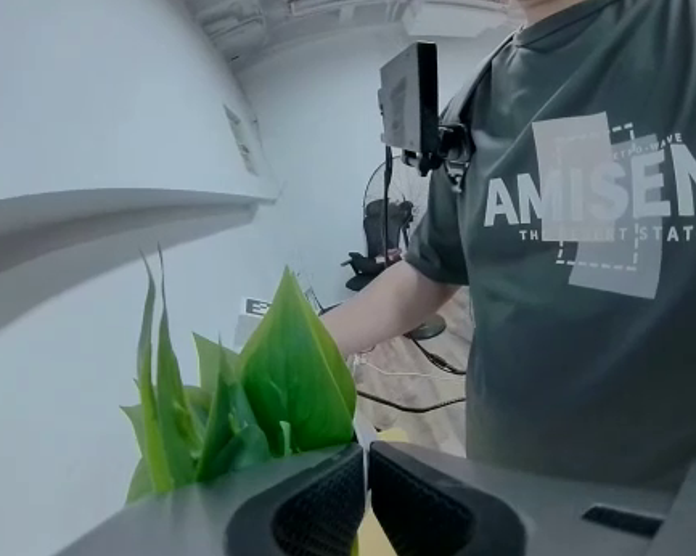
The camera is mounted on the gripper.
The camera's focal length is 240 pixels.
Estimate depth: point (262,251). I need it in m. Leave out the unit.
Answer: 1.95
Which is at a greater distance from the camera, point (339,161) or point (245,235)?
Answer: point (339,161)
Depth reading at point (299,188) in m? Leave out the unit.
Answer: 2.59
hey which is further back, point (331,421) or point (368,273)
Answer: point (368,273)
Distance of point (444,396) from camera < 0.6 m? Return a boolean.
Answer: false
